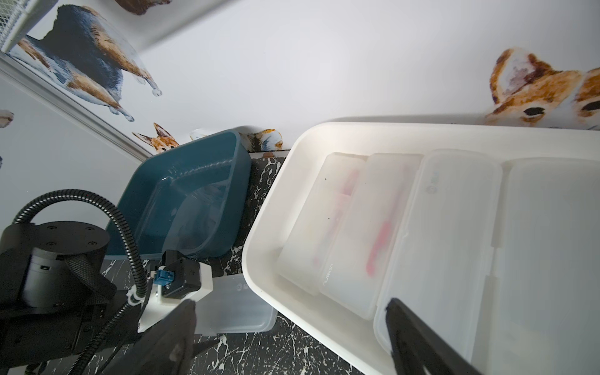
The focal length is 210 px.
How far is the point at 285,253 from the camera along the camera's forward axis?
301mm

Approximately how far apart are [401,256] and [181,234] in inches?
17.15

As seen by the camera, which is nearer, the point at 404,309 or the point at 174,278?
the point at 404,309

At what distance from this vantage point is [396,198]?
25.2cm

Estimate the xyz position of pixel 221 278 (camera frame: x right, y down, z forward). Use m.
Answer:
(-0.119, 0.142, 0.359)

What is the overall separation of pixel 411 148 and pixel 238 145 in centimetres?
28.5

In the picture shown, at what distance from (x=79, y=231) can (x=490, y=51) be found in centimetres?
45.1

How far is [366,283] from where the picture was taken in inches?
9.04

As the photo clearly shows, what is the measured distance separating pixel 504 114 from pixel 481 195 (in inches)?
5.44

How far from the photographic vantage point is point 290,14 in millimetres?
253

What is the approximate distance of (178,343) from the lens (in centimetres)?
8.0

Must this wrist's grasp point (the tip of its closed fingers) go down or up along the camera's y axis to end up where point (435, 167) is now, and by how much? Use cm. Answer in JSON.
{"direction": "up", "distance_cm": 7.5}

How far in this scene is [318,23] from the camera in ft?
0.825

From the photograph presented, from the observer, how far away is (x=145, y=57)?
0.380 meters

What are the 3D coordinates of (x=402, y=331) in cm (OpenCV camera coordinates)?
(4.3, 5.1, 8.0)

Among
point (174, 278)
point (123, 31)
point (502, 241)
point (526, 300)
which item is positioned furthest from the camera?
point (123, 31)

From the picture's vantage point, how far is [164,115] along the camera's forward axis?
0.520 metres

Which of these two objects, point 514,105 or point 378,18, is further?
point 514,105

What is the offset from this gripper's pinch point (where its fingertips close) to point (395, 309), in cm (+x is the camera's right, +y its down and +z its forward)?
(4.2, -0.5, -0.9)

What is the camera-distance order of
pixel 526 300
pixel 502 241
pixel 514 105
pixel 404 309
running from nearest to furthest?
pixel 404 309
pixel 526 300
pixel 502 241
pixel 514 105

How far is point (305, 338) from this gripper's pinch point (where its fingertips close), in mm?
215

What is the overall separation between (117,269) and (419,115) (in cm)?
70.2

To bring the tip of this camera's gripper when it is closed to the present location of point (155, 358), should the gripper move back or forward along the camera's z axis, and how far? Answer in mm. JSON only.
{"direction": "back", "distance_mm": 28}

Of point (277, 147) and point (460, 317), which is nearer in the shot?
point (460, 317)

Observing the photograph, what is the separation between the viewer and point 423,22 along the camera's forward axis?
0.221 metres

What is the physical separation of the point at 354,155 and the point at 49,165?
0.754 meters

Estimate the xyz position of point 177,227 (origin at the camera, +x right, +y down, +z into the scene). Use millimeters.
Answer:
(-262, 80, 485)
